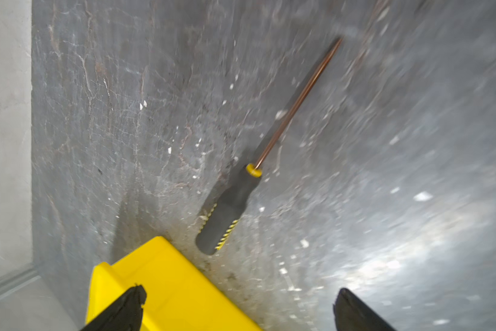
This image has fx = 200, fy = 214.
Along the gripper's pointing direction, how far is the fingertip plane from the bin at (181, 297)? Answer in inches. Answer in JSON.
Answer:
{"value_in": 3.0}
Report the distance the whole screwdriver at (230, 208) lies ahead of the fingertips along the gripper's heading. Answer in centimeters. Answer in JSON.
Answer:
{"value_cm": 8.2}
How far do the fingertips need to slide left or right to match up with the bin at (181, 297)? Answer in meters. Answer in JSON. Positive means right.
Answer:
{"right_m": -0.059}
